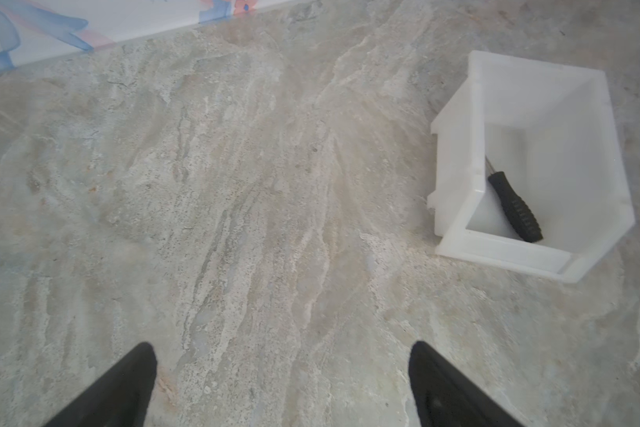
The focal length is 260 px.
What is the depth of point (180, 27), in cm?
36.9
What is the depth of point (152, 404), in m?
0.234
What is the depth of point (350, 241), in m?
0.272
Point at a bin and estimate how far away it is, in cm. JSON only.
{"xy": [457, 159], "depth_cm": 23.3}
